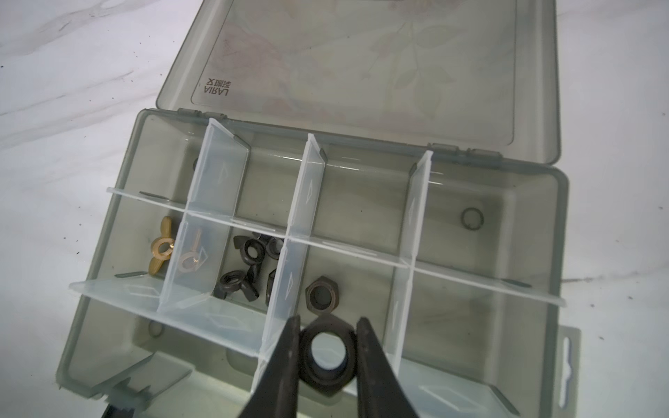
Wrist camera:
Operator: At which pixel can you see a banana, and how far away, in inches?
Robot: no banana visible
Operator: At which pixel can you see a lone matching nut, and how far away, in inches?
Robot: (323, 295), 7.0 inches
